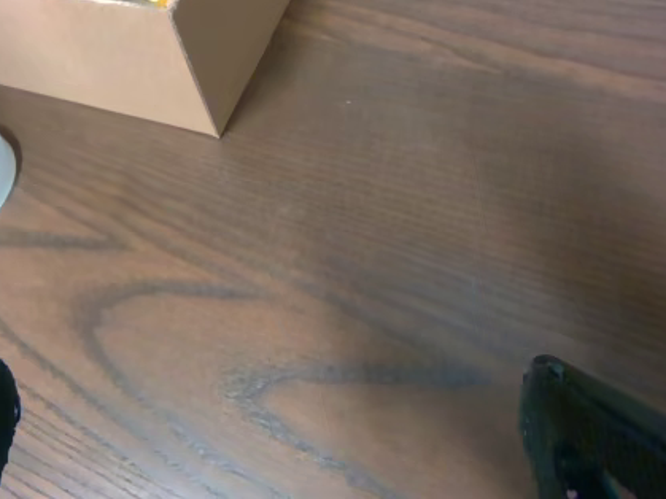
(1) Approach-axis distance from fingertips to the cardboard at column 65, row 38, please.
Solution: 22.5 cm.
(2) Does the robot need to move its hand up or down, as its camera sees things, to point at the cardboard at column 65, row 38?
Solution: Up.
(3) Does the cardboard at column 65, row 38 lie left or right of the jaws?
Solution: Left.
